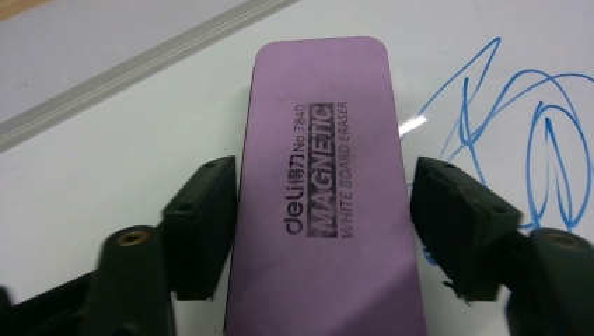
1. Could you estimate how much farther the spot at pixel column 439, row 31 is from the camera than the spot at pixel column 210, row 203? Round it.
3 inches
2. Could you estimate how much farther the spot at pixel column 575, row 210 is from the camera than the purple eraser near column 322, row 189? Round it.
1 inch
3. Along the viewing direction, how far away is the spot at pixel column 463, row 199? Round it.
3 inches
4. The spot at pixel column 177, row 216 nearer to the lens than the spot at pixel column 399, row 154? Return a boolean.
true
5. Checking: how far is the spot at pixel column 343, row 300 from my camera right now? Round it.
3 inches
6. What's the as-the-crow-flies distance from the spot at pixel column 399, row 154 to the purple eraser near column 322, row 189? Round it.
1 inch
